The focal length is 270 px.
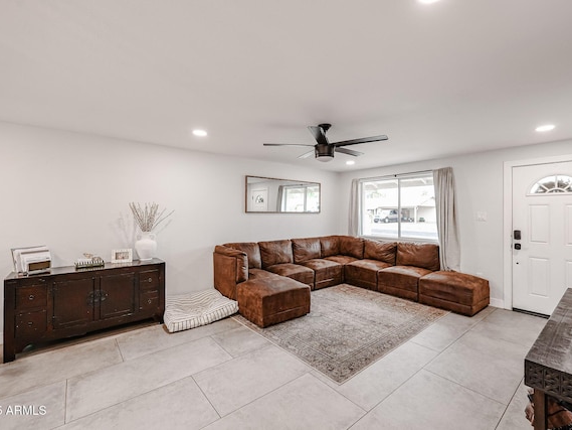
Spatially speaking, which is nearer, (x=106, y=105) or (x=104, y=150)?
(x=106, y=105)

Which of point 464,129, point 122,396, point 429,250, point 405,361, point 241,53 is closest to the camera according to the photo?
point 241,53

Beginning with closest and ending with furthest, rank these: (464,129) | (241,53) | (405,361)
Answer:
(241,53), (405,361), (464,129)

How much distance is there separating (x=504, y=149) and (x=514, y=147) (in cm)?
12

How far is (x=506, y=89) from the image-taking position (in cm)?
206

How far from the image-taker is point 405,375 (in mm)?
2313

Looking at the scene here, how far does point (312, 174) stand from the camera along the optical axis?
600 centimetres

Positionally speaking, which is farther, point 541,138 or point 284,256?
point 284,256

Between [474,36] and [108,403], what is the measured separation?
11.1 feet

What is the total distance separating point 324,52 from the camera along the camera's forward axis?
5.50 feet

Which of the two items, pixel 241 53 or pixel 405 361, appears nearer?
pixel 241 53

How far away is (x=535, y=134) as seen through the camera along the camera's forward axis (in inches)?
127

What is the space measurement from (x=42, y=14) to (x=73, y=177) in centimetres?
252

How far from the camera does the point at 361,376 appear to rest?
2.30 m

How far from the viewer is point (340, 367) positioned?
2440 mm

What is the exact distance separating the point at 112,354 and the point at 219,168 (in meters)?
2.96

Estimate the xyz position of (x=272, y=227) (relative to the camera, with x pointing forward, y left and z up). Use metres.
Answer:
(5.37, 0.25, -0.24)

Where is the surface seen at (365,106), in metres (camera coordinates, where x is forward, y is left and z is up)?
(2.46, -0.74, 1.01)

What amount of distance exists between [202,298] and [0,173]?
2689mm

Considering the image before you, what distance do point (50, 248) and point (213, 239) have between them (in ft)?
6.66

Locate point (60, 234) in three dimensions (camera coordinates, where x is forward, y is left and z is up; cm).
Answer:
(335, 271, -23)

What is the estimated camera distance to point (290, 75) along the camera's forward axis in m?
1.95

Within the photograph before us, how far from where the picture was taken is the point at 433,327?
3234mm
